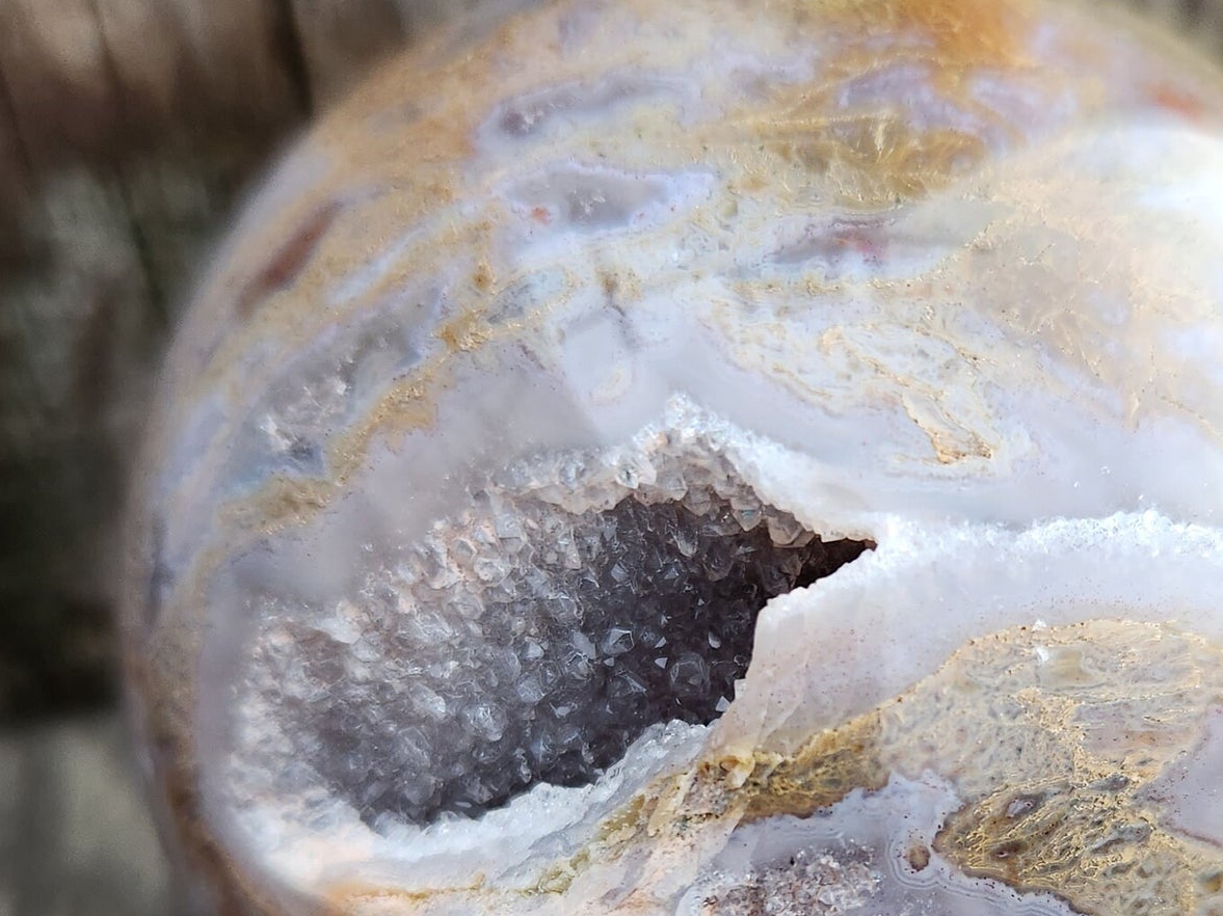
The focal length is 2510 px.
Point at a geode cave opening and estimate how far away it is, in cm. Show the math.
Location: (539, 647)
Opposite edges: (302, 738), (862, 539)
Size in pixels = √((862 - 302)² + (738 - 539)²) = 594 px
Physical size ≈ 2.7 cm
Distance from the camera = focal length × physical size / size in pixels = 2510 × 2.7 / 594 = 11.4 cm
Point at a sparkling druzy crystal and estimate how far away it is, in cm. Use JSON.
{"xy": [803, 598], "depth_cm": 11.1}
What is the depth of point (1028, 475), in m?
0.11
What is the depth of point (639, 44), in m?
0.12
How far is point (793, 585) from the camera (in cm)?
11.3
